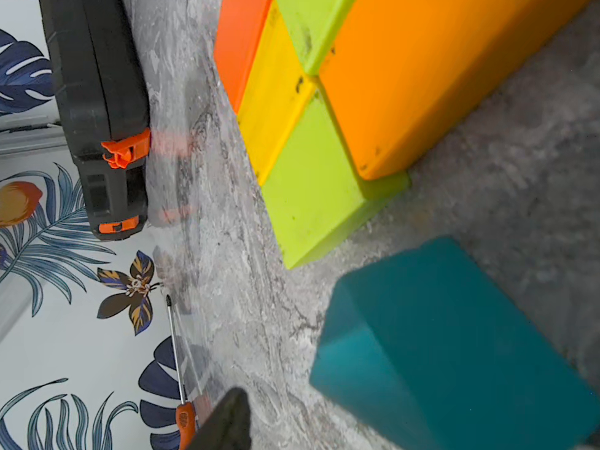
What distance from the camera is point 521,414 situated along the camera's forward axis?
0.064 metres

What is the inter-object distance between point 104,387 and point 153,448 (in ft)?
0.392

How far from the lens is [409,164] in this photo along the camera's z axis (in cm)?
8.9

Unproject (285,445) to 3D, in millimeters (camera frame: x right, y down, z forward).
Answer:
(-6, 108, 238)

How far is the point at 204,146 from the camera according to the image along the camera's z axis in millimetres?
259

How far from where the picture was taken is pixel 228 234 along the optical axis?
251mm

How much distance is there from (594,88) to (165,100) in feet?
1.072

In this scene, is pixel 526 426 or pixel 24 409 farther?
pixel 24 409

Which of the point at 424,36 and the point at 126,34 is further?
the point at 126,34

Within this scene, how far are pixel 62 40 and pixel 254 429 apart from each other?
397 mm

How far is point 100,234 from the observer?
692 mm

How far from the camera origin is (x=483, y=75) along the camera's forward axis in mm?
60

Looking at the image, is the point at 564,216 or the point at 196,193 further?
the point at 196,193

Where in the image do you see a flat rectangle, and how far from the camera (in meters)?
[395, 6], 0.066 meters

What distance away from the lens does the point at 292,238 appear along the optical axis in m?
0.130

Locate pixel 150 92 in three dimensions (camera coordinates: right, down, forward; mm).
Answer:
(-131, -113, 383)

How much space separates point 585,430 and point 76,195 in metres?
0.895

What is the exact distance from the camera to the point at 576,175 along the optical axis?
59 millimetres
